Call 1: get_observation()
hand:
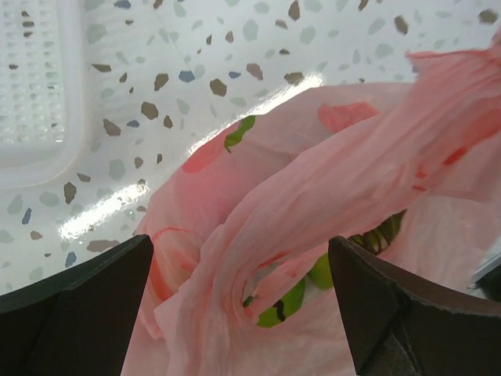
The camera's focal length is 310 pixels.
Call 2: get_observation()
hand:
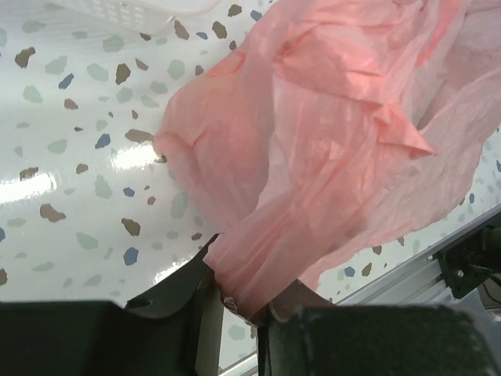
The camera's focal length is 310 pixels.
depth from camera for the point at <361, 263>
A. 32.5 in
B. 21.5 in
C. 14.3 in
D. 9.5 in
C. 14.3 in
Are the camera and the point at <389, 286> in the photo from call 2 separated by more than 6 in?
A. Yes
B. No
A. Yes
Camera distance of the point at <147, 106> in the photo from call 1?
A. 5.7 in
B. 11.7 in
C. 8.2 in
B. 11.7 in
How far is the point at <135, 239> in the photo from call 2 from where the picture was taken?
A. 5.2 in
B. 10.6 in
B. 10.6 in
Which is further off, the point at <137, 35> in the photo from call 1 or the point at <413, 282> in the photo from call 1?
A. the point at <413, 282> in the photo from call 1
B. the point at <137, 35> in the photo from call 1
B. the point at <137, 35> in the photo from call 1
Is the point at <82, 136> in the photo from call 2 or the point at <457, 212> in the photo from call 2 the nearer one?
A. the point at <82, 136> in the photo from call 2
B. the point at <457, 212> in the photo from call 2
A. the point at <82, 136> in the photo from call 2
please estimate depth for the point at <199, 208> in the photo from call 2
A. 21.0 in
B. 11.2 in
B. 11.2 in
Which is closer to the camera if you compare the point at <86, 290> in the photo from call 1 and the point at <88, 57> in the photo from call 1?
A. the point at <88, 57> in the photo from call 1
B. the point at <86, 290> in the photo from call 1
B. the point at <86, 290> in the photo from call 1
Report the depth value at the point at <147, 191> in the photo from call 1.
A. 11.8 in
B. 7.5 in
A. 11.8 in
